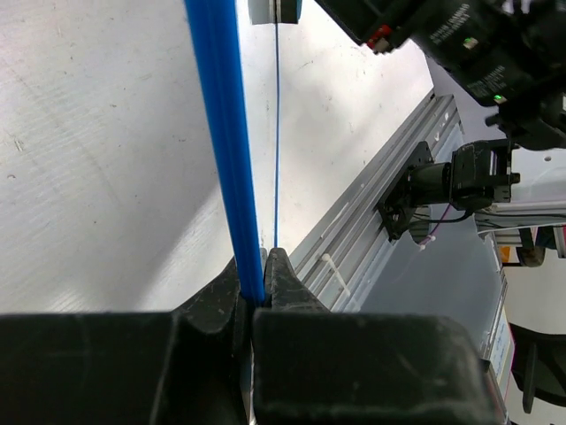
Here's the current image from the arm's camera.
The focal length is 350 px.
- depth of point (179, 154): 0.28 m
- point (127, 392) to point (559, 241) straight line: 1.73 m
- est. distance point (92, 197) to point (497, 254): 1.00 m
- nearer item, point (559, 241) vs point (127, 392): point (127, 392)
